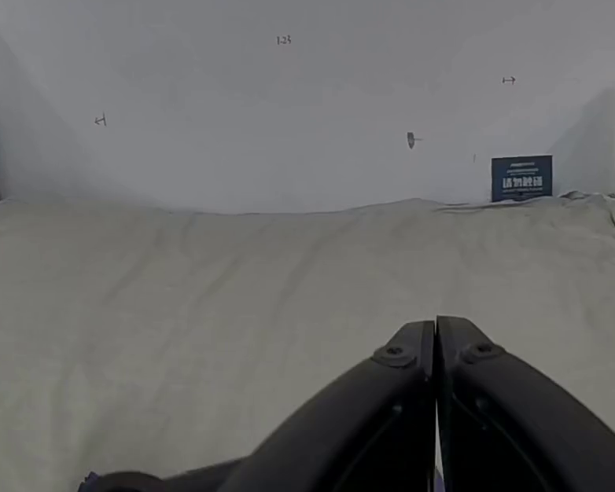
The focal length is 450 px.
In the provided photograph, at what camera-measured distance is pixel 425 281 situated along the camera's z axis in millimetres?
763

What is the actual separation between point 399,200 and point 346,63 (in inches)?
15.88

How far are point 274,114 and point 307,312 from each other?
0.667 meters

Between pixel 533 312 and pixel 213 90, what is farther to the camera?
pixel 213 90

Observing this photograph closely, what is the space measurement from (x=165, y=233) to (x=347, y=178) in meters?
0.509

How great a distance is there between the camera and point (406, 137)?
45.33 inches

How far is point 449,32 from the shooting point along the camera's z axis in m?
1.018

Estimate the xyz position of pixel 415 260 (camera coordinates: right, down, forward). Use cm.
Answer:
(20.4, 3.1, 84.5)

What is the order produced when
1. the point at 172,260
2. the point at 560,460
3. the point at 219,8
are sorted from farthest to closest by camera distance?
the point at 219,8
the point at 172,260
the point at 560,460

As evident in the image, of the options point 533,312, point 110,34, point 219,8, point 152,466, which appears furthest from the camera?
point 110,34

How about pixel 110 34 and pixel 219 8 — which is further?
pixel 110 34

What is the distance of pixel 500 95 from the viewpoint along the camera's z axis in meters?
1.052

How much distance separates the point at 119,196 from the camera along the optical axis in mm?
1424

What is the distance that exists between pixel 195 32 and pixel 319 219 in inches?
24.96

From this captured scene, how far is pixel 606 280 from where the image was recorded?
0.626m

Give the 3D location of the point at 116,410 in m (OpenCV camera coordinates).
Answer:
(-0.255, 0.219, 0.546)

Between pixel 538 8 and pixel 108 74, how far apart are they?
1.296m

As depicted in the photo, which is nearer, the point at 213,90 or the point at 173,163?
the point at 213,90

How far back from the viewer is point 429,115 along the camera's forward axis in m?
1.115

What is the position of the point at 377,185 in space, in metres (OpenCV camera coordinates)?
(0.191, -0.167, 1.219)

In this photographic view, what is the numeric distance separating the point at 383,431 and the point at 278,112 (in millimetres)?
1193

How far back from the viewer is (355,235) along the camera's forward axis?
39.86 inches

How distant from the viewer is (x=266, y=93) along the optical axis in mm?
1188
